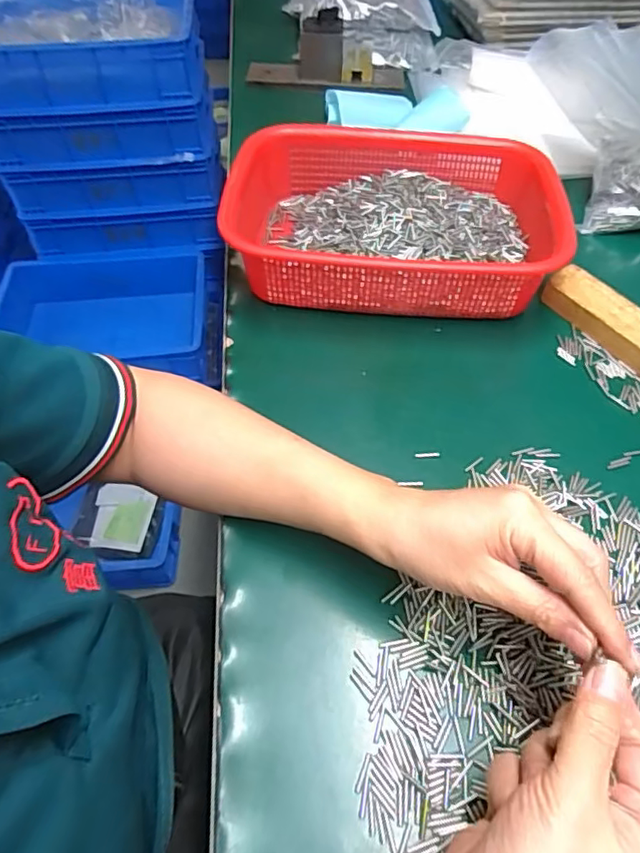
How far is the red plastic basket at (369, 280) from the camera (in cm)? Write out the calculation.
Endpoints: (217, 208), (577, 237)
Physical size: about 33.7 cm
Size in pixels = sqrt((577 - 217)^2 + (237 - 208)^2) = 361 px
Focal length: about 570 px
Distance = focal length * physical size / size in pixels = 570 * 33.7 / 361 = 53.2 cm
